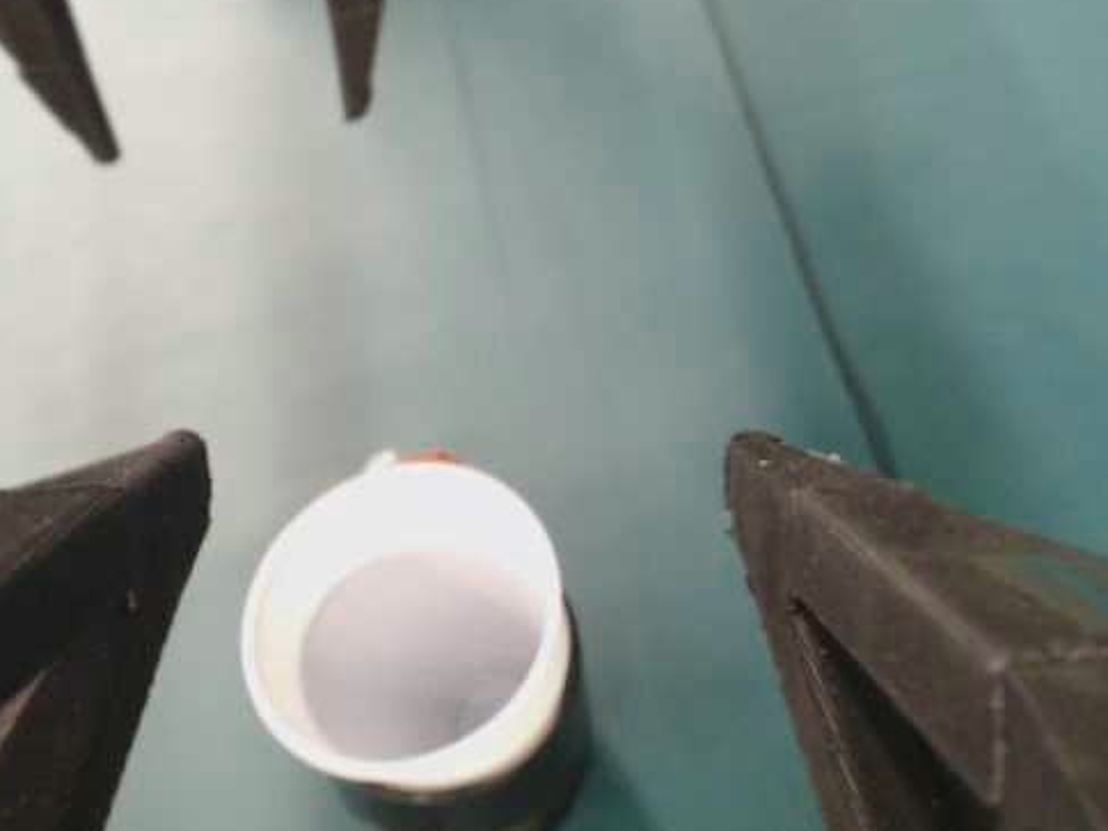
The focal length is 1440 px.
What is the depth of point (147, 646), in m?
0.115
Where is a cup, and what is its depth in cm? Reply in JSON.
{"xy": [408, 623], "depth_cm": 38.1}
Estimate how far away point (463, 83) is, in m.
0.550
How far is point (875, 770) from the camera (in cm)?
10.0
